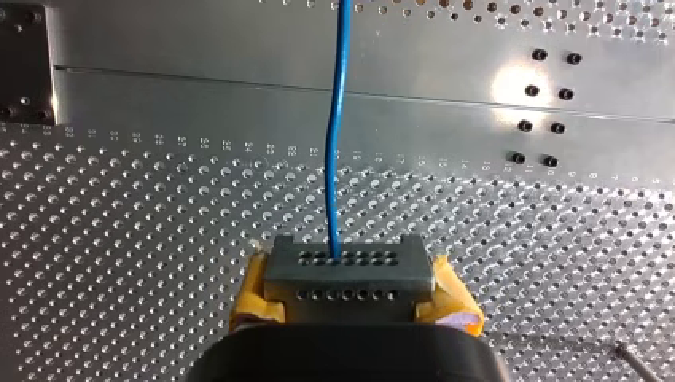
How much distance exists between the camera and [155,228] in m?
0.46

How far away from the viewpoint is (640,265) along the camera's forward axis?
0.48m

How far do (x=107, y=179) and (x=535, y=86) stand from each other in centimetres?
39.4

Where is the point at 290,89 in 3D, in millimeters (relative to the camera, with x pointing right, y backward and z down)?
(-43, -423, -101)

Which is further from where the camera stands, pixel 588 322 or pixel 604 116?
pixel 588 322

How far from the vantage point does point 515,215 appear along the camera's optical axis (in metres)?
0.46

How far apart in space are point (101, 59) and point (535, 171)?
39.9 cm

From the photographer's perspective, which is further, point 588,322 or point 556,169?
point 588,322

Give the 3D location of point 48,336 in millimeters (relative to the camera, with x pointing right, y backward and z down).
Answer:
(-300, -496, 136)

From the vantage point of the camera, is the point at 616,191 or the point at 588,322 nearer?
the point at 616,191

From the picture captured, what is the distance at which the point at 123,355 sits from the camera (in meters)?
0.50

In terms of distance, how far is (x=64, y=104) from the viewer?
0.42m

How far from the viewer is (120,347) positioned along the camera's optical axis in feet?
1.64

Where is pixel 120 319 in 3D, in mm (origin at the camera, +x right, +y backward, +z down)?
(-224, -491, 117)

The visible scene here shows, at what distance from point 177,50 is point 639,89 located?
0.40 metres

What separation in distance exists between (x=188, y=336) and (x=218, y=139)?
211mm

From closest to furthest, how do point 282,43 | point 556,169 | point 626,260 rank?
point 282,43 → point 556,169 → point 626,260

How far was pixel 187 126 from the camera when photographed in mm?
431

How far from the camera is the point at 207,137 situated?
0.43 metres

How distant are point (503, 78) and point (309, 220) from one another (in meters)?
0.22

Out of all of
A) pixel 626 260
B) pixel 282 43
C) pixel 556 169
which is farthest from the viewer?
pixel 626 260

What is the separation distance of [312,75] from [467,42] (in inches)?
5.32

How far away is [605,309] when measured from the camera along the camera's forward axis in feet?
1.61
